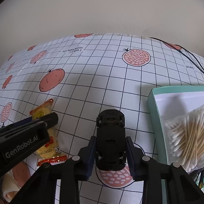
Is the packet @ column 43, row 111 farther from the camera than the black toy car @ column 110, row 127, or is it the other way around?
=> the packet
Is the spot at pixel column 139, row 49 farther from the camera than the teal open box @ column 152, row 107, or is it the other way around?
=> the spot at pixel column 139, row 49
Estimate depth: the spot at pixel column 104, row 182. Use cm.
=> about 11 cm
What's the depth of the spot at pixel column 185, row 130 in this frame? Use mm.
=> about 89 mm
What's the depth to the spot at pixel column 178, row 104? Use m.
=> about 0.14 m
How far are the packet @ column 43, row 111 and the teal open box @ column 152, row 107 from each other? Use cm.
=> about 16 cm
